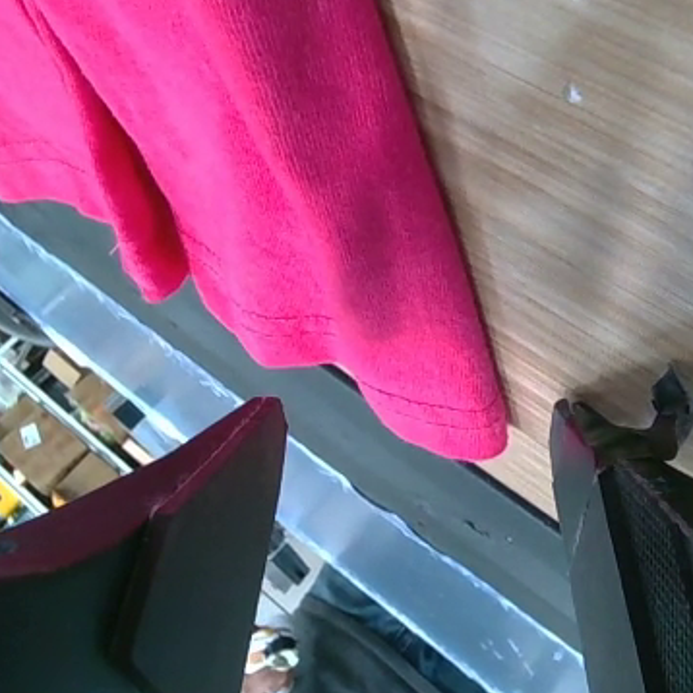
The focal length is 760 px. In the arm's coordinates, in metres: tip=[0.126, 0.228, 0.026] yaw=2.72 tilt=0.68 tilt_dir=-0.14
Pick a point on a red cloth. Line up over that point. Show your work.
Red cloth: pixel (146, 37)
Going straight down, the gripper lands at: (442, 380)
Offset right in the image: about -0.064 m
Offset up in the image: about 0.051 m
Image right, in the arm's axes = (cos(yaw), sin(yaw)) = (cos(2.72), sin(2.72)) = (-0.912, 0.409)
Image up, in the arm's axes = (-sin(yaw), cos(yaw)) = (-0.409, -0.912)
Move = offset right * image right + offset up * image up = -0.064 * (-0.912, 0.409) + 0.051 * (-0.409, -0.912) = (0.038, -0.073) m
Goal = tip + move = (0.126, 0.228) + (0.038, -0.073) = (0.164, 0.155) m
Distance to move = sqrt(0.038^2 + (-0.073)^2) = 0.082 m
Lined up to begin with (within 0.02 m)? 0.082 >= 0.02, so no
